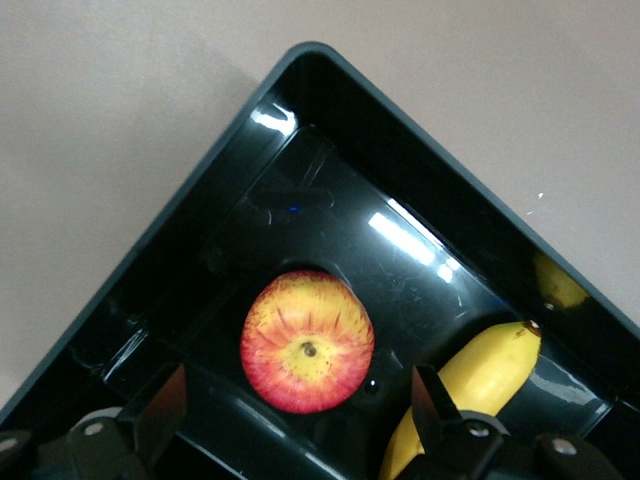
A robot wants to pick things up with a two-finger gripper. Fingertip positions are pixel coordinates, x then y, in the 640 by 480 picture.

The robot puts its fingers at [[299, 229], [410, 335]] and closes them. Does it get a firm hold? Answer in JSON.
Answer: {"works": false, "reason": "slips"}

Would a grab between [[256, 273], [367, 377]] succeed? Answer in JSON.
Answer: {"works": true}

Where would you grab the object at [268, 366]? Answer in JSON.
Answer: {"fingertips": [[228, 336], [384, 326]]}

